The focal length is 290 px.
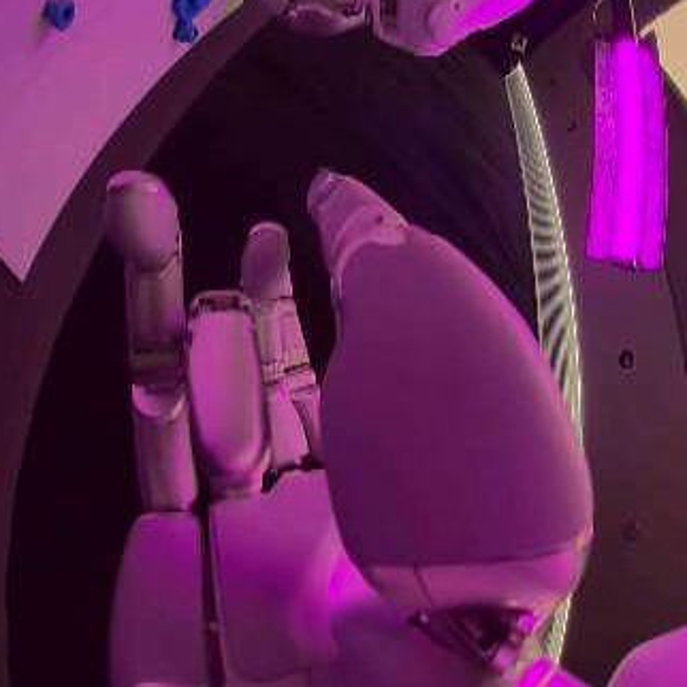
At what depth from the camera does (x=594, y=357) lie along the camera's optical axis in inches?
51.64

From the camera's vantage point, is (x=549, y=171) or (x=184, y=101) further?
(x=549, y=171)

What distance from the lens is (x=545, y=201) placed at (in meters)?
1.771

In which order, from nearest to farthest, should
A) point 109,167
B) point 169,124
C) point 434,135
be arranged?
point 109,167 → point 169,124 → point 434,135

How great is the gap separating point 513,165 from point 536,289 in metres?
0.866

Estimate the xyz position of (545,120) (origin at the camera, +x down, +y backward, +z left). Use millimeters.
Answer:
(-1501, -1776, -1758)

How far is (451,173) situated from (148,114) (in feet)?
5.059

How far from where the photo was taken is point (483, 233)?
1.506 meters

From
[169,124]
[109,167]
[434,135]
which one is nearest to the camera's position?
[109,167]

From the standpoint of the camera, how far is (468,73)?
5.794 ft

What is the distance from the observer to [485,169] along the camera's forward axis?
64.22 inches

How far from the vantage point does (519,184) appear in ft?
6.260

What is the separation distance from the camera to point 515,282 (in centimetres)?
164.6

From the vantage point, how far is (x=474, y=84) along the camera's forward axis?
5.875 ft

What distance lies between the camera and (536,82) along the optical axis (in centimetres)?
185.5

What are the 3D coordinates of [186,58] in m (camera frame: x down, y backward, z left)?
(-0.287, -0.262, 0.210)

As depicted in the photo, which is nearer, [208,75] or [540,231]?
[208,75]

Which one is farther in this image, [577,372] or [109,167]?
[577,372]

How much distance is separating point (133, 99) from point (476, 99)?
241.9 centimetres

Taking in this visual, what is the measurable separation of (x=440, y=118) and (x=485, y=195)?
0.487m

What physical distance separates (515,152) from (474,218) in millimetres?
1149

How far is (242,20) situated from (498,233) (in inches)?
67.90

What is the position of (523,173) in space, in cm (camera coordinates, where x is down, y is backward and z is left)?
(-113.7, -198.0, -156.3)
